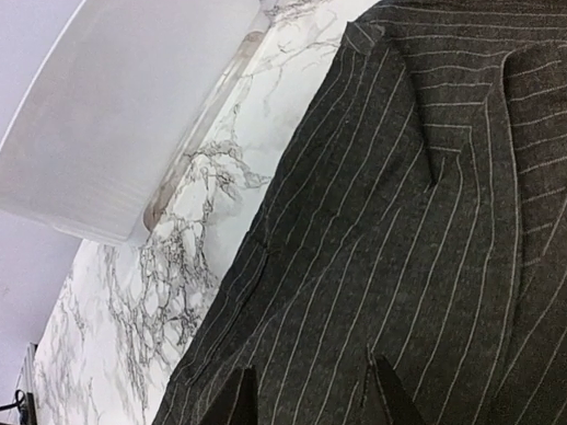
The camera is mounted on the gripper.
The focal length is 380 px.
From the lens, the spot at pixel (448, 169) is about 0.152 metres away.
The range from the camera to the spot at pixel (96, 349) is 0.365 metres.
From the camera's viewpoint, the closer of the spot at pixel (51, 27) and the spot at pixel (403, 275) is the spot at pixel (403, 275).
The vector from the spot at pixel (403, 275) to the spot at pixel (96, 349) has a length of 0.359 metres.
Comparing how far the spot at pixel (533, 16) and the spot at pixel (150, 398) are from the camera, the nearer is the spot at pixel (533, 16).
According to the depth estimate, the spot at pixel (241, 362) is 0.181 metres from the camera.
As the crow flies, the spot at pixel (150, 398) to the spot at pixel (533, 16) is 0.361 metres.
